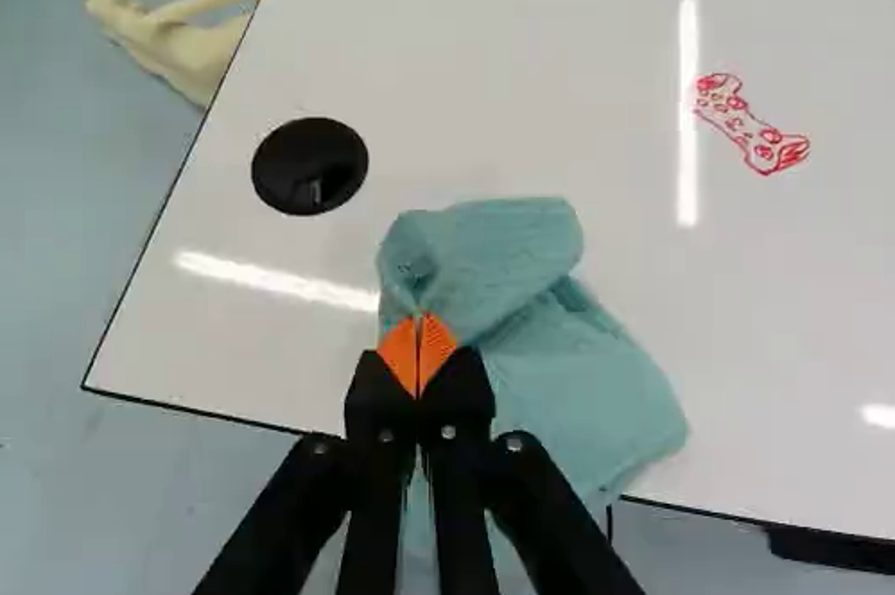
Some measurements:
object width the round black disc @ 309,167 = 89 mm
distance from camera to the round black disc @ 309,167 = 325 mm
